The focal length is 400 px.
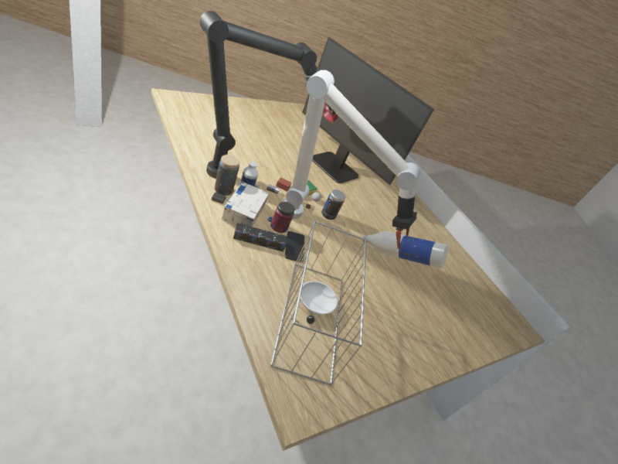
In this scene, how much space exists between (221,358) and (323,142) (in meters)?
1.186

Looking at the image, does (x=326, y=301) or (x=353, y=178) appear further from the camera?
(x=353, y=178)

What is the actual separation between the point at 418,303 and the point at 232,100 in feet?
4.592

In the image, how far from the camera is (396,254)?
146.4 centimetres

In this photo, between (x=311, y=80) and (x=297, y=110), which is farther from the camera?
(x=297, y=110)

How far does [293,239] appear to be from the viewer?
1.456m

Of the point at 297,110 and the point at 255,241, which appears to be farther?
the point at 297,110

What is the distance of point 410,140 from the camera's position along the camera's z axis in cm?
160.6

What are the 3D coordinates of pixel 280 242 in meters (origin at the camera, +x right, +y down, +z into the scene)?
(-0.098, 0.036, 1.377)

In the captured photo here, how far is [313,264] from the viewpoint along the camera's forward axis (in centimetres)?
136.0

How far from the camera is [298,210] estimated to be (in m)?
1.543

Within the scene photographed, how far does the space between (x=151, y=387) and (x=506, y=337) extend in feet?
4.654

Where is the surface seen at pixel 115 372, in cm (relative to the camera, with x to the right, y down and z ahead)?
(-80.3, 58.2, 164.4)

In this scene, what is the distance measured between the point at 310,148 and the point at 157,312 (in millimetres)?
1125

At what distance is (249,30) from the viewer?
48.96 inches

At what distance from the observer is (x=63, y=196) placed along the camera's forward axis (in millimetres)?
2221

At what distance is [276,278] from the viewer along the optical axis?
1.306 metres
